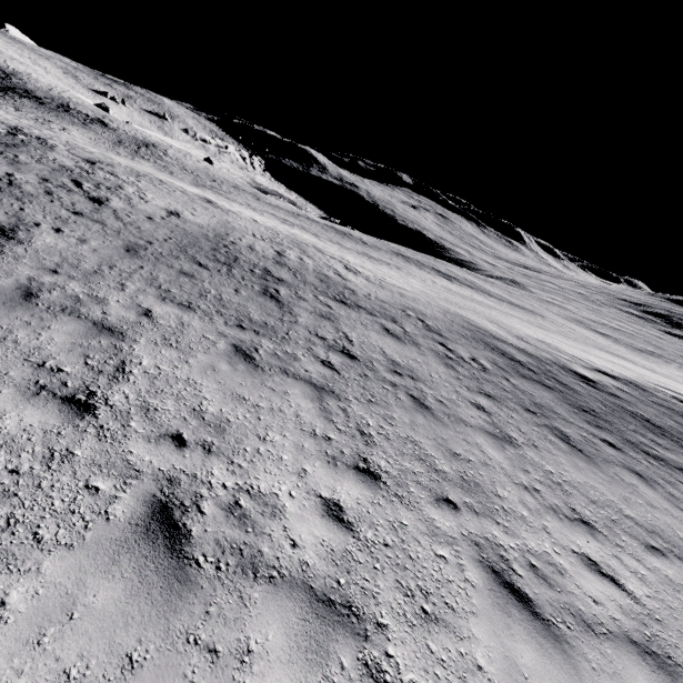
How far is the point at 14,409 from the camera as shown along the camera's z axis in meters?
4.30

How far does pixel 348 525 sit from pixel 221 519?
5.04ft

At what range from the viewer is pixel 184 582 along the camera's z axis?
3.21m

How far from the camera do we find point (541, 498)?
6.47m

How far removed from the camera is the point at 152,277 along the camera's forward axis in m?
9.26

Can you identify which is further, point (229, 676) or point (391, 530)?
point (391, 530)

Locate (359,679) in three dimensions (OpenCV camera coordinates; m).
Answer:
(0.15, 2.85, 2.98)

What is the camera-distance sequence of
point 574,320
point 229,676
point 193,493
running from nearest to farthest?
1. point 229,676
2. point 193,493
3. point 574,320

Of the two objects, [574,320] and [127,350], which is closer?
[127,350]

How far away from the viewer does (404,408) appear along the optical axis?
7.73 meters

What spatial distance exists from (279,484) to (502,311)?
36.5m

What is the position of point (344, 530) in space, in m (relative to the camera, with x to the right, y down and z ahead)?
(0.04, 2.31, 4.34)

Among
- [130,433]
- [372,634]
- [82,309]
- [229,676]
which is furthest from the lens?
[82,309]

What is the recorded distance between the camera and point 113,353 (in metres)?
5.93

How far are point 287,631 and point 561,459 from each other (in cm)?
740

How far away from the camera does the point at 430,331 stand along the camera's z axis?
536 inches

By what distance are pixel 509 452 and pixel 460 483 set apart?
2.17 metres

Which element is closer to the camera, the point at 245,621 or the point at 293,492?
the point at 245,621

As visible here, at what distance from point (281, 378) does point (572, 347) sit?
22689mm

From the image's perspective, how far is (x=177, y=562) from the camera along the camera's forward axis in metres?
3.34

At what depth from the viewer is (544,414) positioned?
10123mm

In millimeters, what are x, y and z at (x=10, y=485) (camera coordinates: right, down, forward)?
(-3227, 1408, 3462)

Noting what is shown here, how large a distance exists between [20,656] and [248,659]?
1.56m
